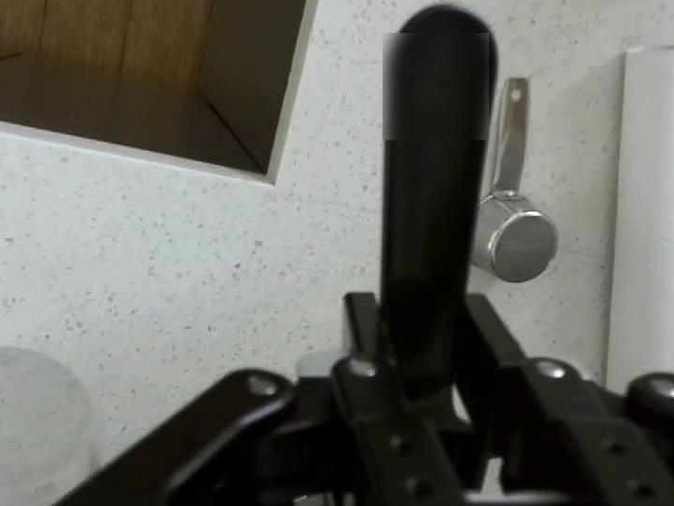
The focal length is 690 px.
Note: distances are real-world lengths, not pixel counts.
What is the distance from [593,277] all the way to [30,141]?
1.242ft

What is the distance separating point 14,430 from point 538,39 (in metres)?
0.401

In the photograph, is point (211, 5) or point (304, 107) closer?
point (304, 107)

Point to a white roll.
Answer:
(656, 212)

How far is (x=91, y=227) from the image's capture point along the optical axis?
0.393 m

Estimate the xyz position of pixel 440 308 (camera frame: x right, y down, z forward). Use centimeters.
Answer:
(2.3, 1.3, 15.7)

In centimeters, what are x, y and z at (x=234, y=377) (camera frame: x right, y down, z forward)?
(-1.8, 2.2, 12.1)

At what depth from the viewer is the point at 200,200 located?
406 millimetres

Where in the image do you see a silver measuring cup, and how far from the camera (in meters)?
(523, 246), 0.409 meters

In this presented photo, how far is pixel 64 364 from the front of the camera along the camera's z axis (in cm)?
41.1

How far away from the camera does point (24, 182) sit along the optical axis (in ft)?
1.232

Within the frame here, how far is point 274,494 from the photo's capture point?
11.9 centimetres

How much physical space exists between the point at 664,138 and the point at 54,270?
381mm

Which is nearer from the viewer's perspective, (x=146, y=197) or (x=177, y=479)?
(x=177, y=479)

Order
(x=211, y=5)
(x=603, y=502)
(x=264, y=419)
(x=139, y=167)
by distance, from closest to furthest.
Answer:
1. (x=603, y=502)
2. (x=264, y=419)
3. (x=139, y=167)
4. (x=211, y=5)

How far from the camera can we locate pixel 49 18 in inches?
47.15

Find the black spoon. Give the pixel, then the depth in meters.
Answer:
(437, 175), 0.145 meters

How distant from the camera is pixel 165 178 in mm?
396

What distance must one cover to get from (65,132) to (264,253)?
136 millimetres

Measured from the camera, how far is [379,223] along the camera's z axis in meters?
0.440
